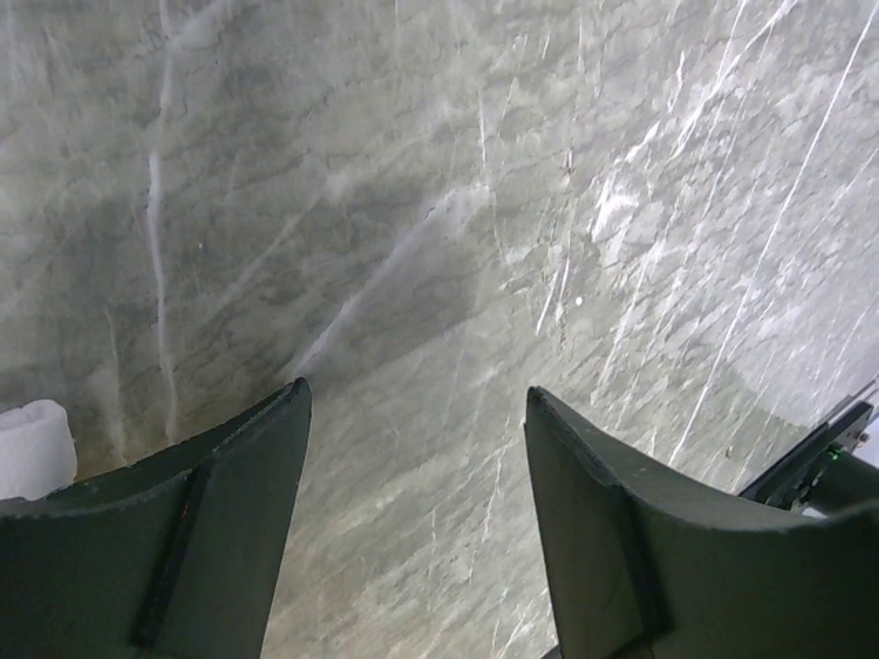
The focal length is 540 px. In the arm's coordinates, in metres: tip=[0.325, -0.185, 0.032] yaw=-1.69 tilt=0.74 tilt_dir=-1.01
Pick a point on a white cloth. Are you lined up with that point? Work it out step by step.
White cloth: at (37, 453)
Where the gripper would land if lowered straight down: (378, 365)
Error right in the image ≈ -0.084 m
Error up in the image ≈ 0.017 m (measured in the arm's xy plane; from this camera angle, the point appears below the landing spot)
Image right, in the arm's axes = (cos(yaw), sin(yaw)) = (cos(-1.69), sin(-1.69)) = (-0.119, -0.993)
Image up, in the arm's axes = (-sin(yaw), cos(yaw)) = (0.993, -0.119)
Move = error right × image right + error up × image up = -0.084 × (-0.119, -0.993) + 0.017 × (0.993, -0.119) = (0.027, 0.081) m
New position = tip + move = (0.325, -0.185) + (0.027, 0.081) = (0.352, -0.104) m
Distance to move = √(0.027² + 0.081²) = 0.085 m
Lined up (within 0.02 m)? 0.085 ≥ 0.02, so no
